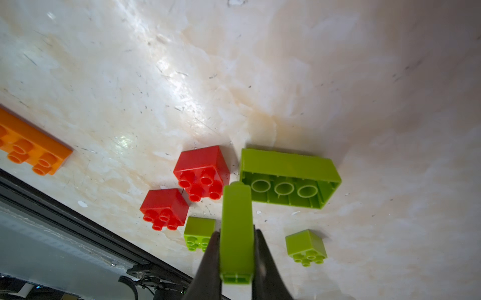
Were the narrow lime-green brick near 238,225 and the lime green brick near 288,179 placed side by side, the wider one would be the lime green brick.
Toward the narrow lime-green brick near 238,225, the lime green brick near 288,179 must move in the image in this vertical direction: down.
